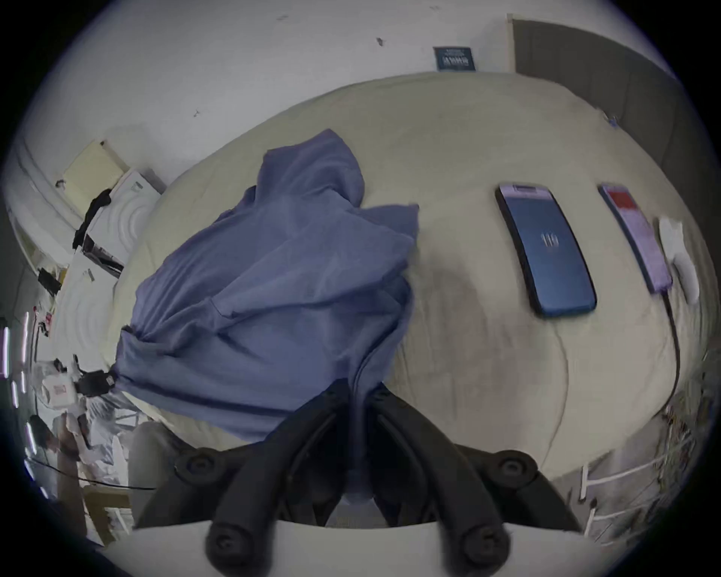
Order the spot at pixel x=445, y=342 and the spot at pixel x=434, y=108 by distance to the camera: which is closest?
spot at pixel x=445, y=342

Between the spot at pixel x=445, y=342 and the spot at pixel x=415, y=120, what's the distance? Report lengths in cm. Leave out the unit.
36.6

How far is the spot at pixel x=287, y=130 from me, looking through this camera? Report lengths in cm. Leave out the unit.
46.4

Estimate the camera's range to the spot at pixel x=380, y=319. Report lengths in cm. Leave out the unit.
14.8

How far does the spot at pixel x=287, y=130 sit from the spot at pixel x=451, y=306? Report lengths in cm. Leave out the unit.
61.1

